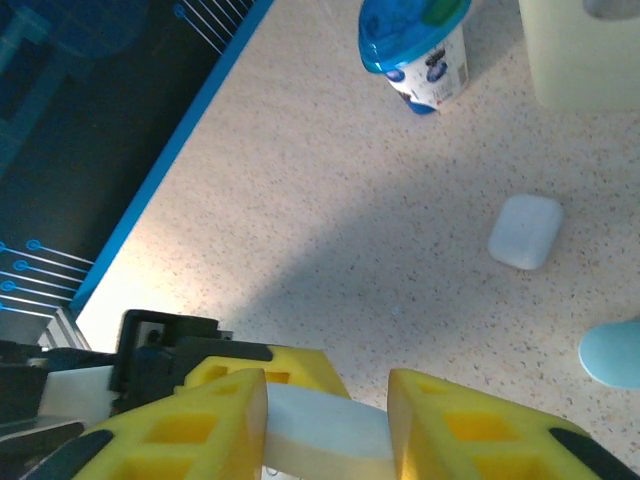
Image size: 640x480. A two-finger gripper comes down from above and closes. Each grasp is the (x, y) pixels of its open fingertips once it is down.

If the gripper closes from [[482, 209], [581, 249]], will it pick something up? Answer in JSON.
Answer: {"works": true}

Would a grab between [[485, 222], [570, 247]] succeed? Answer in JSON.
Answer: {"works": true}

